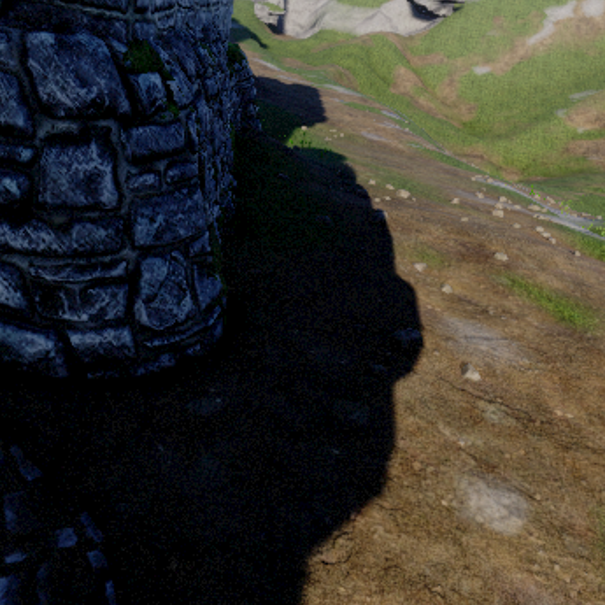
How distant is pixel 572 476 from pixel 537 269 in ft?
16.5

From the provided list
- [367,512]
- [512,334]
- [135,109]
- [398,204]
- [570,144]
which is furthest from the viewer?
[570,144]

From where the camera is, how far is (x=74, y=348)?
497cm

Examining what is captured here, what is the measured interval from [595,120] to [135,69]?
59.7 metres

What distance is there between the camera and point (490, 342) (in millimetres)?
7058

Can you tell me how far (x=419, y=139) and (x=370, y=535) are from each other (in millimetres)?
27701

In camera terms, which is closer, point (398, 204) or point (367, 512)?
point (367, 512)

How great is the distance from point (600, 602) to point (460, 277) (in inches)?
202

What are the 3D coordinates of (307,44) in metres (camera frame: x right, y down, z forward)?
(0.68, -31.11, 64.53)

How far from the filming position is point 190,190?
17.8 ft

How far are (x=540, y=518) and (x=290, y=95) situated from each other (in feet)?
101

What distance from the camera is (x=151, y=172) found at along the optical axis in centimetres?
500

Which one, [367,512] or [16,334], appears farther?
[16,334]

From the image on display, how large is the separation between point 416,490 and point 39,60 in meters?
4.67

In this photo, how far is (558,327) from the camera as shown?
7.81 metres

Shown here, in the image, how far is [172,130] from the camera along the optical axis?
5.11m

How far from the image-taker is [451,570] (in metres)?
4.13

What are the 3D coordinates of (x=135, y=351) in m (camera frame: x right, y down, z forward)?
(-1.51, 0.42, 5.21)

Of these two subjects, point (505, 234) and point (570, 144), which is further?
point (570, 144)

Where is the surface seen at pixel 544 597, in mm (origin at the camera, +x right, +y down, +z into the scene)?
(1700, 2032, 4109)

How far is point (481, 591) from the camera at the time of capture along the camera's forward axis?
403 centimetres

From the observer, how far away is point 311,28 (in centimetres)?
7048

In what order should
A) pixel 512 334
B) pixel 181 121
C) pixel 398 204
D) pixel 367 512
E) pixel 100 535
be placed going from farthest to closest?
pixel 398 204 → pixel 512 334 → pixel 181 121 → pixel 367 512 → pixel 100 535
